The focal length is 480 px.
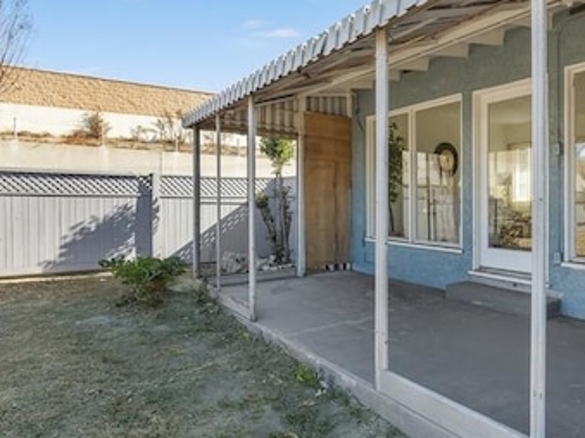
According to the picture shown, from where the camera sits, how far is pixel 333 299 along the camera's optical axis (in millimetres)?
5801

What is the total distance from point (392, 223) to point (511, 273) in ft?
7.07

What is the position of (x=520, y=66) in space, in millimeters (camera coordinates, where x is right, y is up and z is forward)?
(2376, 1602, 4674)

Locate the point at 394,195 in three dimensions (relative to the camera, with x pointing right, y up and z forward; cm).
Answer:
(148, 34, 678)

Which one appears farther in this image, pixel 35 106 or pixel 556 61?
pixel 35 106

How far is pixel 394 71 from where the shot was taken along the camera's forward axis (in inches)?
246

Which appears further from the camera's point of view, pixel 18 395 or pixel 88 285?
pixel 88 285

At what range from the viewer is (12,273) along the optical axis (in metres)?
9.43

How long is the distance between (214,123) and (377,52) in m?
4.28

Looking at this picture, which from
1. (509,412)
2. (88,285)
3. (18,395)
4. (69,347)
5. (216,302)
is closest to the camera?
(509,412)

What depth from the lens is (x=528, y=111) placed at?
5.02 meters

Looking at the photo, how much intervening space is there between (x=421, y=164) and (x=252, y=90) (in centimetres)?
266

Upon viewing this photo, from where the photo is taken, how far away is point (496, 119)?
17.3 feet

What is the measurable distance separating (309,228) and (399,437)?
17.4 feet

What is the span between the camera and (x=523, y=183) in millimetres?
5147

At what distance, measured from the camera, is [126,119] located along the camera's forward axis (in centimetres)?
1324

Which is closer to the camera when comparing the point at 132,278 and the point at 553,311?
the point at 553,311

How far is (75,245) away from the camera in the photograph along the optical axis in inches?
386

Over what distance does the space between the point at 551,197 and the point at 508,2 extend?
7.58 feet

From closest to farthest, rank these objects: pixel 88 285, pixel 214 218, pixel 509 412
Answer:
pixel 509 412
pixel 88 285
pixel 214 218

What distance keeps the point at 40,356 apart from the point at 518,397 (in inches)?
165

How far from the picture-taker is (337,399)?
3.31 meters

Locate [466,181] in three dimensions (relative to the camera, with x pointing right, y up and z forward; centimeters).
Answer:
(208, 44, 547)
